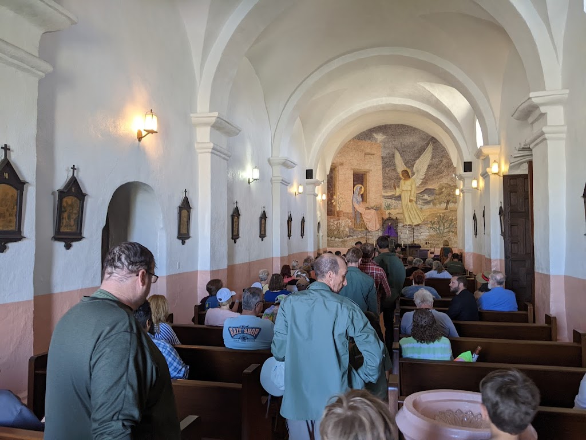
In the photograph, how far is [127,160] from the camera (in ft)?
18.5

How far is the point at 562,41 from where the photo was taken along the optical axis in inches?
243

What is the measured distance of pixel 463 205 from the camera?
16.0 meters

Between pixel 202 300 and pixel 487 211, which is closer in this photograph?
pixel 202 300

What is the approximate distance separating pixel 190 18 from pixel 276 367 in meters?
5.95

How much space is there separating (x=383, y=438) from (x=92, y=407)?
99cm

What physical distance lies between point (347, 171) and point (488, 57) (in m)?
11.7

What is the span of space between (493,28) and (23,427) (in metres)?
9.45

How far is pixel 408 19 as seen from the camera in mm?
9617

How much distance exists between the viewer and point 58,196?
4422 millimetres

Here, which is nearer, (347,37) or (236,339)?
(236,339)

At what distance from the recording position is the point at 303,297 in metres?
2.64

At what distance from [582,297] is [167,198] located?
18.3 ft

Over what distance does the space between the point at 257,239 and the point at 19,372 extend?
7.07 meters

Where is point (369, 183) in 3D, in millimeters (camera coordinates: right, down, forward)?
(3545, -1713, 21188)

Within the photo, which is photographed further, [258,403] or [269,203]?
[269,203]

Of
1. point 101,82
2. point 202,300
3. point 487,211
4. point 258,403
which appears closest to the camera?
point 258,403

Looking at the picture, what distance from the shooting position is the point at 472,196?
15031 mm

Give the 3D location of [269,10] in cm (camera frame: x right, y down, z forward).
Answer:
(-38, -347, 757)

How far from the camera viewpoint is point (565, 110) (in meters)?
6.06

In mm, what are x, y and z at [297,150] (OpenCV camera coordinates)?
(137, -2208, 14617)

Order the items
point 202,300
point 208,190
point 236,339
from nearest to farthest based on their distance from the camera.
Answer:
point 236,339 → point 202,300 → point 208,190

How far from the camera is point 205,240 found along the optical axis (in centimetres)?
752
